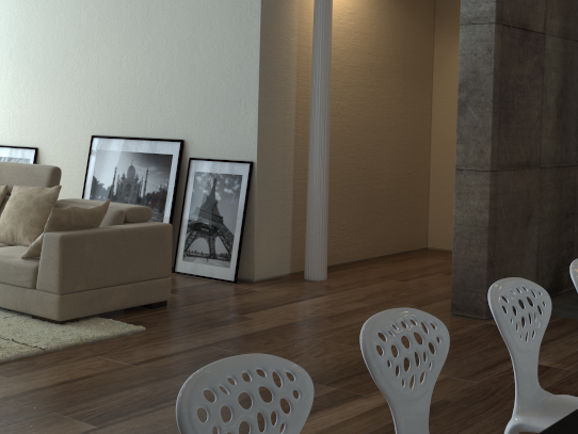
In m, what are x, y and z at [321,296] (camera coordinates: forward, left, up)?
(7.25, -0.24, -0.60)

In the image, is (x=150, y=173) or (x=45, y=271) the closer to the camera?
(x=45, y=271)

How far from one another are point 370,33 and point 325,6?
1270mm

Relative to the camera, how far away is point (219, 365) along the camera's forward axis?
79.2 inches

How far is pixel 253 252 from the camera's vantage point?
307 inches

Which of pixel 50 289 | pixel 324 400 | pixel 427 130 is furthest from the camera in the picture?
pixel 427 130

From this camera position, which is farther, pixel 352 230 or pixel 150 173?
pixel 352 230

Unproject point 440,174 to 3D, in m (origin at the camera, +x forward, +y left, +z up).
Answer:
(9.98, -1.60, 0.45)

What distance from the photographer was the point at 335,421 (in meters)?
4.31

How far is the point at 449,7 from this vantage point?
978cm

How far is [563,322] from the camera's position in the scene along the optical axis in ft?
21.6

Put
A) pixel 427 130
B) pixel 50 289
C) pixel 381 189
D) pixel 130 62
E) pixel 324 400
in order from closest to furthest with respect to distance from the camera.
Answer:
1. pixel 324 400
2. pixel 50 289
3. pixel 130 62
4. pixel 381 189
5. pixel 427 130

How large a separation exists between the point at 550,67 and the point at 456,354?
270 cm

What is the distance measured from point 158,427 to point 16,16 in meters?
6.47

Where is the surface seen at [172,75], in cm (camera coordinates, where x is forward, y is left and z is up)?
(822, 103, 125)

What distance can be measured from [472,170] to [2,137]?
5.31m

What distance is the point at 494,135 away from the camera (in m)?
6.48

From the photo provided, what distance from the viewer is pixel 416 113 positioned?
9737 millimetres

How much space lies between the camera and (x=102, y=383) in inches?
188

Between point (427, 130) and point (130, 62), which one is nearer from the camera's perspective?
point (130, 62)

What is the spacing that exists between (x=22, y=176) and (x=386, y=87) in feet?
12.3

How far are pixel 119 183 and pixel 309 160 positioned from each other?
184cm

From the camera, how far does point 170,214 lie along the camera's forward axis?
8147 millimetres
